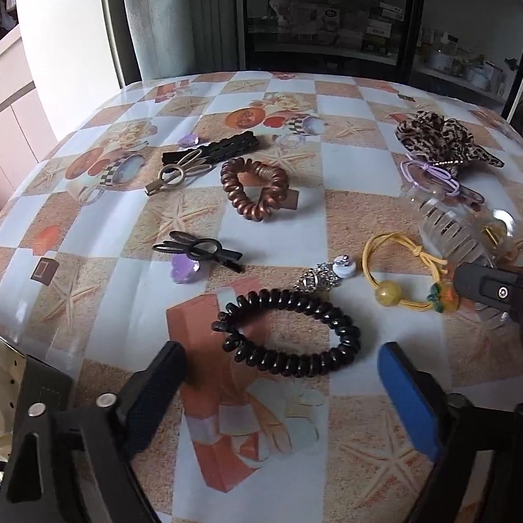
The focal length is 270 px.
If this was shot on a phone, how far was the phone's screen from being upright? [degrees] around 55°
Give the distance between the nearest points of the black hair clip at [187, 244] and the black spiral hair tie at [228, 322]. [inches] around 0.7 inches
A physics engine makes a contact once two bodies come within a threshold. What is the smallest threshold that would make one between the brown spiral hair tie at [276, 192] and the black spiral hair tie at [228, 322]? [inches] around 1.9 inches
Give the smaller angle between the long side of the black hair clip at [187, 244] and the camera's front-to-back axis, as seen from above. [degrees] around 64°
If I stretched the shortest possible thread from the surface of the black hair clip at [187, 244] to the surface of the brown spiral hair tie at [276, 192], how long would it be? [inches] around 0.9 inches
